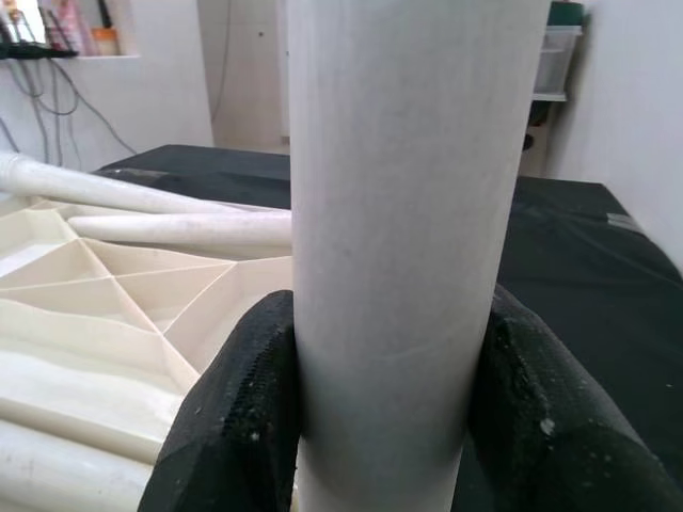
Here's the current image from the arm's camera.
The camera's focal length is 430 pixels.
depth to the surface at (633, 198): 580 mm
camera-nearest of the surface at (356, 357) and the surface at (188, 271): the surface at (356, 357)
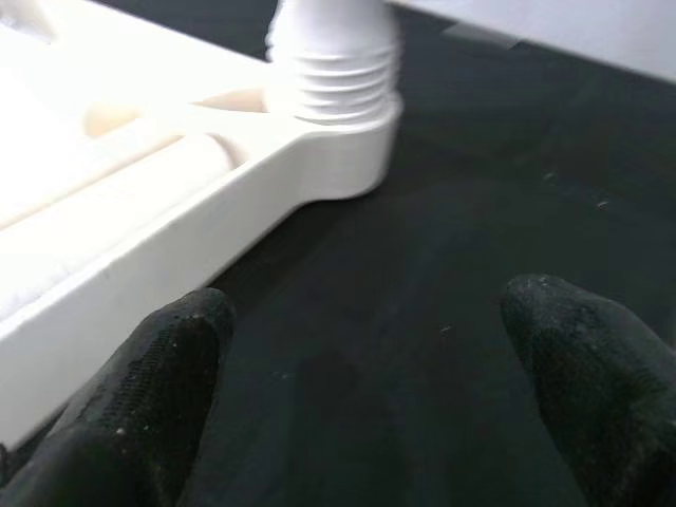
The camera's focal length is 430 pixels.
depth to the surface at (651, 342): 66 mm
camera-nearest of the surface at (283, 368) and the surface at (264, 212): the surface at (283, 368)
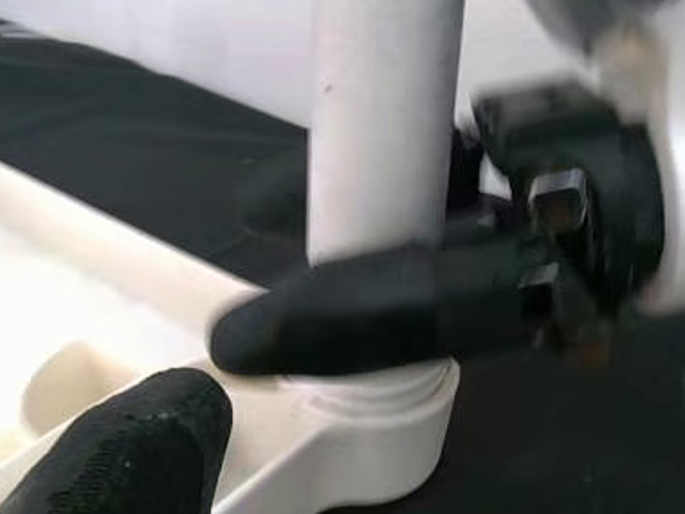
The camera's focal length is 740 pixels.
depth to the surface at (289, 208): 230 mm
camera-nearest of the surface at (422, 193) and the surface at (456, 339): the surface at (456, 339)
